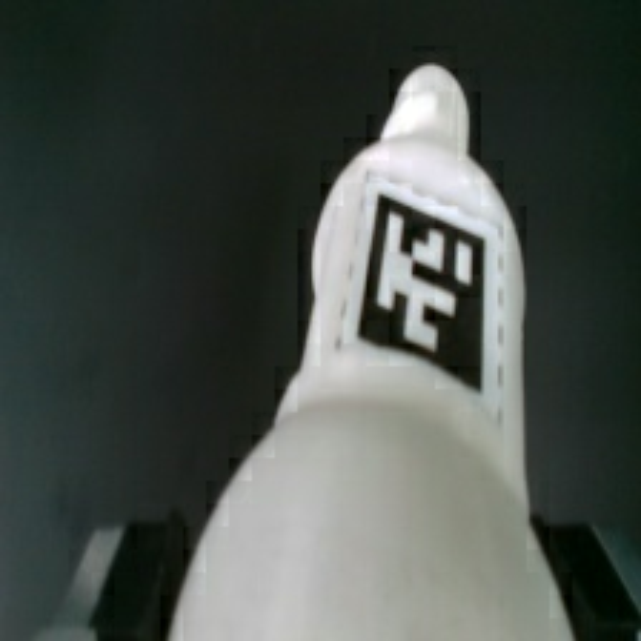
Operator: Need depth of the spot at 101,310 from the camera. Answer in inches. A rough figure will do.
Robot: Maybe 7 inches.
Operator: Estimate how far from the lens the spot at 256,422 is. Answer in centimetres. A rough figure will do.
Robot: I'd say 19 centimetres.
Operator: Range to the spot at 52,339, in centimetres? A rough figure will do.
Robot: I'd estimate 18 centimetres.
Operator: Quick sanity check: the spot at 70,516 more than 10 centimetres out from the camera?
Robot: Yes.
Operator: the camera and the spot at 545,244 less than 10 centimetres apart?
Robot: No.
